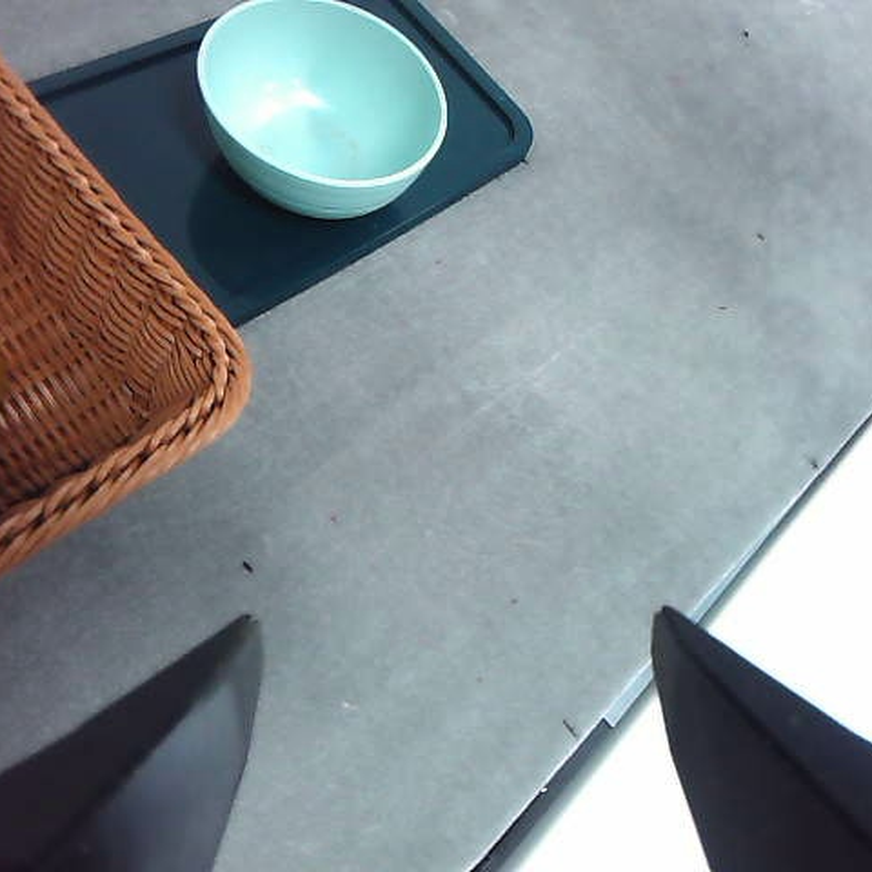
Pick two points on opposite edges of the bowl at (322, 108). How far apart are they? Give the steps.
Physical span ≈ 12.1 cm
Opposite edges: (204, 109), (447, 109)
Span in the image = 447 - 204 = 243 px
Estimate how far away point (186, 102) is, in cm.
44.5
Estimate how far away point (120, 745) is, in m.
0.085
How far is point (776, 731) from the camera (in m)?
0.085
